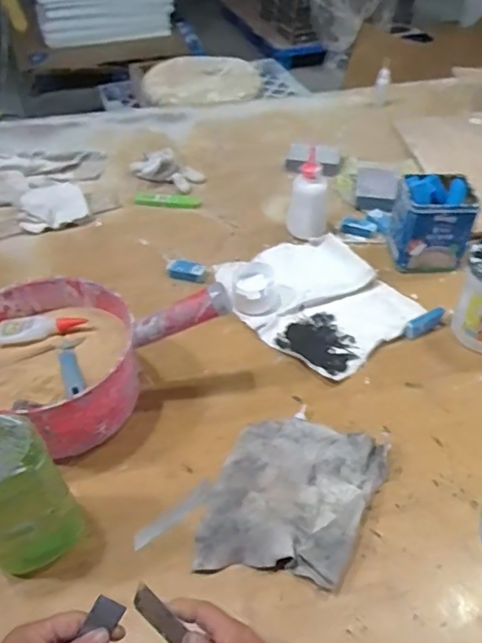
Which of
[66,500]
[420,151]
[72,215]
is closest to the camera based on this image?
[66,500]

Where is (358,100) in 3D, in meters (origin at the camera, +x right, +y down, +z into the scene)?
(0.262, -0.487, 1.272)

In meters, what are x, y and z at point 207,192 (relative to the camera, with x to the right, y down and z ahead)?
(-0.057, -0.227, 1.026)

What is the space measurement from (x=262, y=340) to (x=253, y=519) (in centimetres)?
26.4

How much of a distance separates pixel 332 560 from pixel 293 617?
63 mm

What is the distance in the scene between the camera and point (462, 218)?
2.568 feet

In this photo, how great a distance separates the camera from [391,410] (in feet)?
2.160

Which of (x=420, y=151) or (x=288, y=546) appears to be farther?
(x=420, y=151)

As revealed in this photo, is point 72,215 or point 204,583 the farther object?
point 72,215

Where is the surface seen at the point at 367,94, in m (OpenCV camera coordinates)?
(0.287, -0.509, 1.297)

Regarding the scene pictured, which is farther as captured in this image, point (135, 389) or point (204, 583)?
point (135, 389)

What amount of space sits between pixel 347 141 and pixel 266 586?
2.883 ft

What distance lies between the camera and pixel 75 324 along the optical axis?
0.673 meters

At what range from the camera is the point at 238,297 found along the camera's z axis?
0.774 m

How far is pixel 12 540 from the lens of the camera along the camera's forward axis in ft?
1.636

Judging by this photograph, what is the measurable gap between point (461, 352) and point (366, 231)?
0.928 feet

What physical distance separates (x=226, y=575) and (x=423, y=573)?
0.632 ft

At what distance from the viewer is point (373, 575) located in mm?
522

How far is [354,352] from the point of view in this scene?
73.5cm

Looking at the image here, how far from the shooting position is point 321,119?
119.5cm

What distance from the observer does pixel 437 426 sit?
636 millimetres

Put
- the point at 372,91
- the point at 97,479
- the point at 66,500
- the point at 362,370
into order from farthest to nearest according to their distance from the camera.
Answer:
1. the point at 372,91
2. the point at 362,370
3. the point at 97,479
4. the point at 66,500

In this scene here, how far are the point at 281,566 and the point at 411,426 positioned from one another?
0.748 ft
